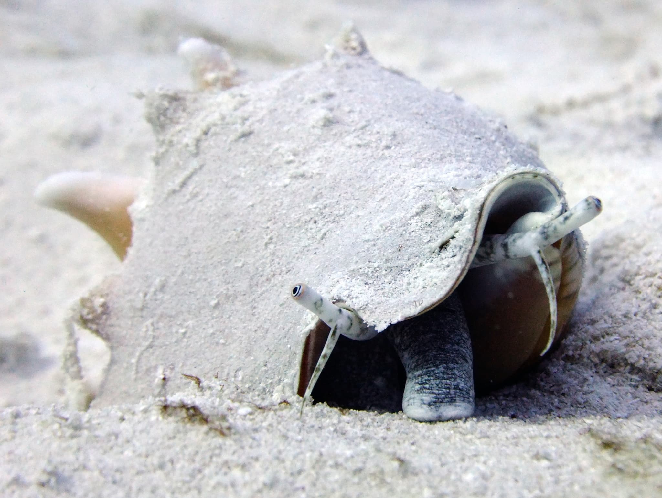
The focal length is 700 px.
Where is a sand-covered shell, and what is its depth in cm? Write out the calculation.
Position in the image: (316, 224)
Edge pixels: (82, 308), (535, 153)
Apparent size = sqrt((535 - 82)^2 + (308 - 153)^2) = 479 px
Real size ≈ 14.0 cm
Distance = focal length * real size / apparent size = 700 * 14.0 / 479 = 20.5 cm
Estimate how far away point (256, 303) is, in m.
0.193
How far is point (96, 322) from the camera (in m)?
0.239
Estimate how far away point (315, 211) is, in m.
0.193
